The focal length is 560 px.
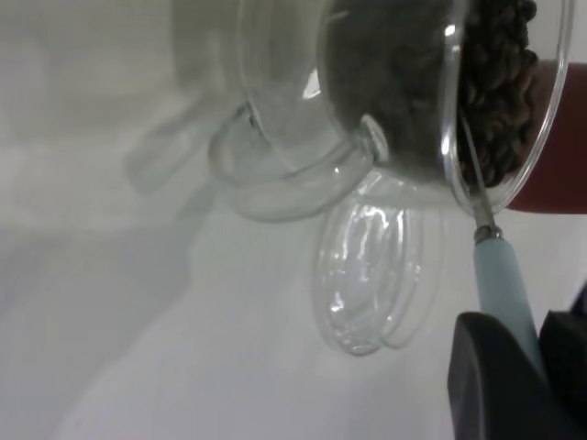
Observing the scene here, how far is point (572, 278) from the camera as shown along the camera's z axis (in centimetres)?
75.8

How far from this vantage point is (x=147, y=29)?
15.2 cm

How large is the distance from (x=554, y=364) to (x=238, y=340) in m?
0.115

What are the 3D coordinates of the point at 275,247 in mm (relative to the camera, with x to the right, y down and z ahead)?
(-9, 8, 214)

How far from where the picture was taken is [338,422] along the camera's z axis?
0.278 m

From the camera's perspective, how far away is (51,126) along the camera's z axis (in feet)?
0.443

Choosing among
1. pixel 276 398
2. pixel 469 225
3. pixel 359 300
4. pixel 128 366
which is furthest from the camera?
pixel 469 225

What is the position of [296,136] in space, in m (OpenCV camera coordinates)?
(-0.001, -0.033, 0.207)

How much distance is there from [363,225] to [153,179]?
128 mm

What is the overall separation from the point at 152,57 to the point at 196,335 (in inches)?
3.49

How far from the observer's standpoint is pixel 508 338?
10.9cm

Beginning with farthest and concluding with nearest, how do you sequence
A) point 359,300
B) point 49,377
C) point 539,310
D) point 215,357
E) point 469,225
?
point 539,310
point 469,225
point 359,300
point 215,357
point 49,377

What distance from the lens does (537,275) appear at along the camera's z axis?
582 millimetres

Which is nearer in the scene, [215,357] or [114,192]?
[114,192]

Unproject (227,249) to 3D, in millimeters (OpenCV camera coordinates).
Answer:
(-25, 8, 192)

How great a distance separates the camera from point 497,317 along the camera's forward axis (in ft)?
0.399

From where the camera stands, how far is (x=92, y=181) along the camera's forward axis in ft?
0.479

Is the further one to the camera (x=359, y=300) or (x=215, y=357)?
(x=359, y=300)

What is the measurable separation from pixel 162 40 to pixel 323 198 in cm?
9.9

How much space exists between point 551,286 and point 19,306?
0.628m

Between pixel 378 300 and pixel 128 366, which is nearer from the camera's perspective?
pixel 128 366

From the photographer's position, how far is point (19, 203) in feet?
0.431

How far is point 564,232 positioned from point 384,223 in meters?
0.459
